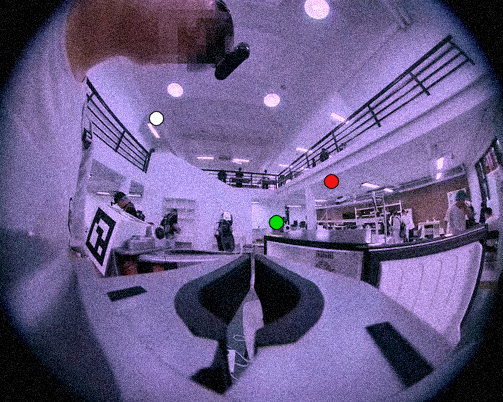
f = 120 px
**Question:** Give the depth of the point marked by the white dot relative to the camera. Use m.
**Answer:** 3.48

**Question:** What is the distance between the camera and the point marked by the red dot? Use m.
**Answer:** 3.14

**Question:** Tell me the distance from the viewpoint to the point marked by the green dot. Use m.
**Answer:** 5.66

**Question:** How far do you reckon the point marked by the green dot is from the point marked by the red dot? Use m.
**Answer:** 3.23

